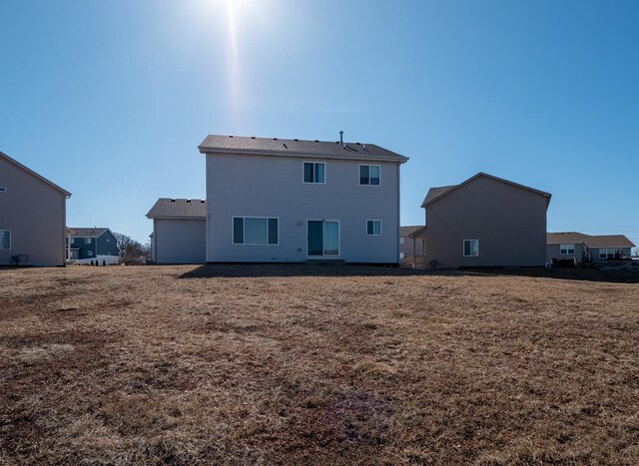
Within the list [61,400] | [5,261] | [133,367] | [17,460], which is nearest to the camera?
[17,460]

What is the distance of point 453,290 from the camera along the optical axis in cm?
880

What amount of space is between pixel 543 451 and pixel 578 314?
4316 millimetres

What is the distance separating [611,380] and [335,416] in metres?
2.78

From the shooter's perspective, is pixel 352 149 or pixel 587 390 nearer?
pixel 587 390

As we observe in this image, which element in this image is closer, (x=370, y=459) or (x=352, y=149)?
(x=370, y=459)

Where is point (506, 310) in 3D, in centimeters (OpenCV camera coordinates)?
(297, 124, 678)

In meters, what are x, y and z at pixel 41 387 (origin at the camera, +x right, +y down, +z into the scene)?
(-2.33, 1.30, 3.58)

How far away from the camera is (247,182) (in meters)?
17.7

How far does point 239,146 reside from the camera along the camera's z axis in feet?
58.6

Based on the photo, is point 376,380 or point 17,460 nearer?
point 17,460

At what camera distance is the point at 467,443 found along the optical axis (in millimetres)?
3020

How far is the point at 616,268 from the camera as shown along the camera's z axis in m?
20.4

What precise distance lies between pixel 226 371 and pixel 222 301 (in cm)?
337

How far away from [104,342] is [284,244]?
13331 mm

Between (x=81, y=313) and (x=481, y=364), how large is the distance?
5.46 metres

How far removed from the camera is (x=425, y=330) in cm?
555

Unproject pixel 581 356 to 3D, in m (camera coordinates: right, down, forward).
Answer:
(2.86, 1.35, 4.65)

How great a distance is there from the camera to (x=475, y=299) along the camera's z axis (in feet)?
25.3

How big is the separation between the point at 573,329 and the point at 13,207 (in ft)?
71.0

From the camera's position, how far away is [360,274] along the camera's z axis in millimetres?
12570

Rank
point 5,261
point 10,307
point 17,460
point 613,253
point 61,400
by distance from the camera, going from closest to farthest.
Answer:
point 17,460, point 61,400, point 10,307, point 5,261, point 613,253

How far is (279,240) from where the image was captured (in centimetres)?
1798
